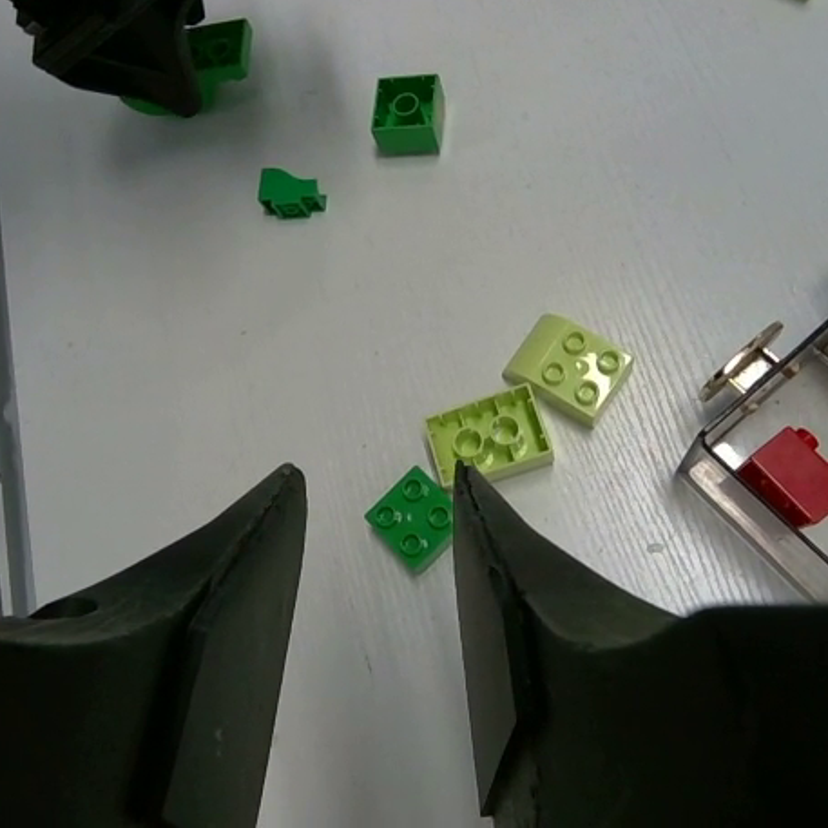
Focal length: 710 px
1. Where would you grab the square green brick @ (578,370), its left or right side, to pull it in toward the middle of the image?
left
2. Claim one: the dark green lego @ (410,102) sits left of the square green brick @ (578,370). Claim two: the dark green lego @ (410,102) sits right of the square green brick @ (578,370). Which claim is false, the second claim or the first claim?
the second claim
